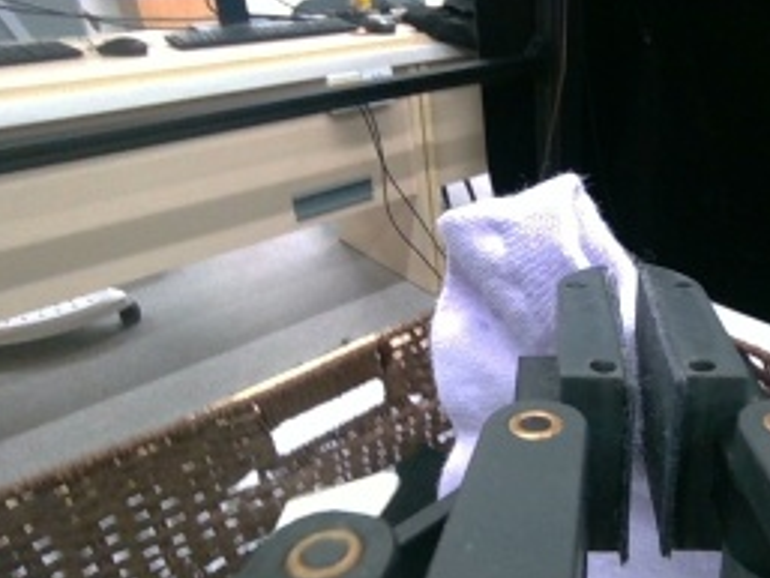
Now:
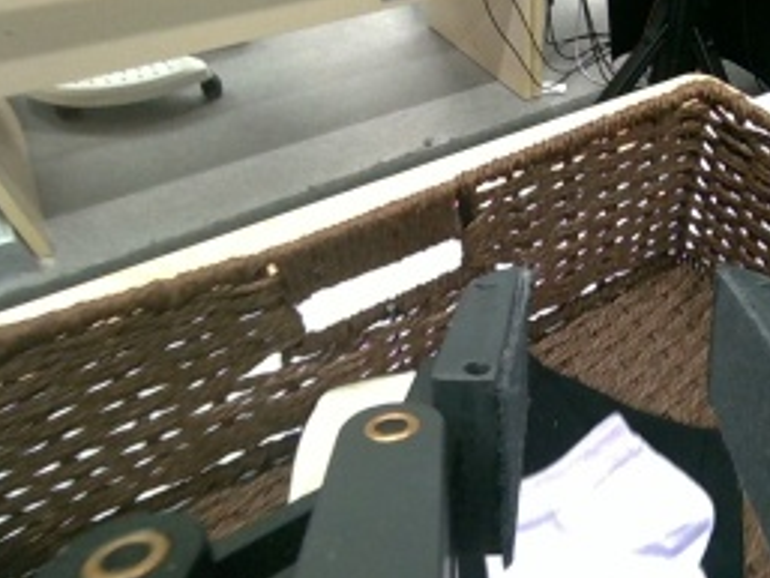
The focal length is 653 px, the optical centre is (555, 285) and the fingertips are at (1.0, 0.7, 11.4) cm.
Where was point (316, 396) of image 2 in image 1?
[282, 505]
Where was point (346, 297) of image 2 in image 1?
[303, 426]
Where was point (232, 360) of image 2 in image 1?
[224, 477]
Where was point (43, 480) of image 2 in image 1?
out of view
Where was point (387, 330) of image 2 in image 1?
[334, 451]
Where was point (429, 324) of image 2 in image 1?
[365, 444]
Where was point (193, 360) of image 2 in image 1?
[199, 477]
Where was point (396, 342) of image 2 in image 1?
[341, 460]
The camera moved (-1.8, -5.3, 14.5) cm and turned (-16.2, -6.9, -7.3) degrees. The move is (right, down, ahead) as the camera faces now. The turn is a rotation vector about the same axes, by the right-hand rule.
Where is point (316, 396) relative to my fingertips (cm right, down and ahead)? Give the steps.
Same point in image 1: (282, 505)
Lens distortion: small
Without the rotation = (282, 505) rotated by (16.2, 6.9, 7.3) degrees = (368, 280)
Shift in y = 280 - 396 = -116 px
Pixels from centre = 280 - 285 = -5 px
Depth = (focal length × move down - pixels from centre × move ahead) / shift = (653 × (-5.3) - (-5) × 14.5) / (-116) = (-3460.9 - (-72.5)) / (-116) = -3388.4 / (-116) = 29.2 cm
Right of the camera = (x - centre x) × depth / focal length = (316 - 555) × 29.2 / 653 = -10.7 cm
Down from the camera = (y - centre y) × depth / focal length = (396 - 285) × 29.2 / 653 = 5.0 cm
Offset = (right, down, depth) - fingertips = (-10.7, 5.0, 29.2) - (1.0, 0.7, 11.4) = (-11.7, 4.3, 17.8) cm
Between the fingers? no
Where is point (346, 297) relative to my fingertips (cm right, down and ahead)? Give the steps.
Same point in image 1: (303, 426)
Lens distortion: small
Without the rotation = (303, 426) rotated by (16.2, 6.9, 7.3) degrees = (389, 211)
Shift in y = 211 - 297 = -86 px
Pixels from centre = 211 - 285 = -74 px
Depth = (focal length × move down - pixels from centre × move ahead) / shift = (653 × (-5.3) - (-74) × 14.5) / (-86) = (-3460.9 - (-1073)) / (-86) = -2387.9 / (-86) = 27.8 cm
Right of the camera = (x - centre x) × depth / focal length = (346 - 555) × 27.8 / 653 = -8.9 cm
Down from the camera = (y - centre y) × depth / focal length = (297 - 285) × 27.8 / 653 = 0.5 cm
Offset = (right, down, depth) - fingertips = (-8.9, 0.5, 27.8) - (1.0, 0.7, 11.4) = (-9.9, -0.2, 16.4) cm
Between the fingers? no
